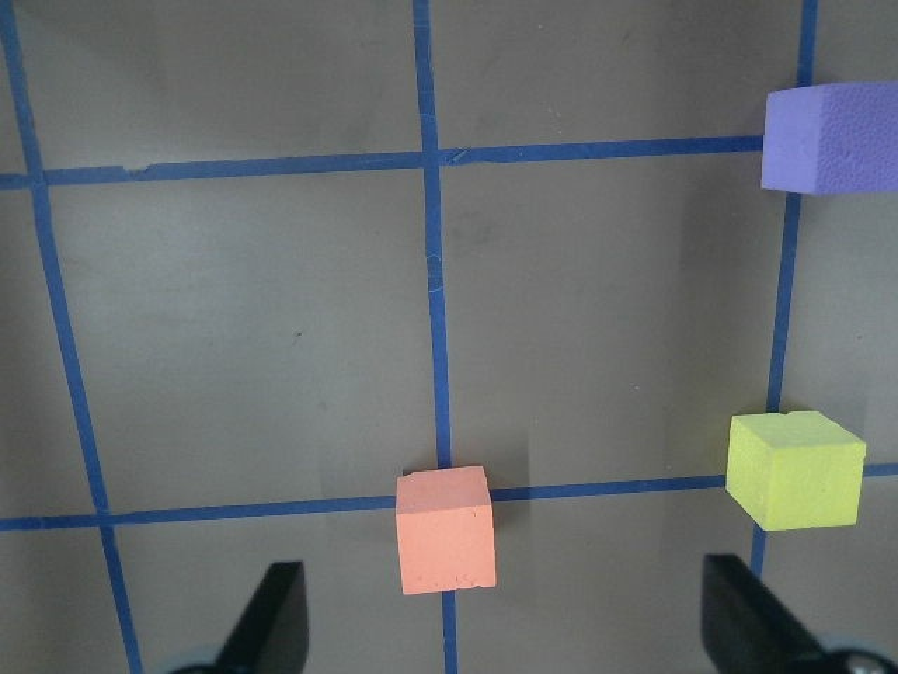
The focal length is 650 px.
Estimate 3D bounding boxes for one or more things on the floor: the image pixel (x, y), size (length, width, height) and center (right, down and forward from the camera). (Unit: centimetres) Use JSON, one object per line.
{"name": "orange foam cube", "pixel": [444, 517], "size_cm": [6.0, 6.0, 6.3], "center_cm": [-0.3, 12.5, 44.2]}
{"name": "yellow foam cube", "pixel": [796, 469], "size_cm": [6.3, 5.9, 6.5], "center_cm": [22.7, 8.5, 43.9]}

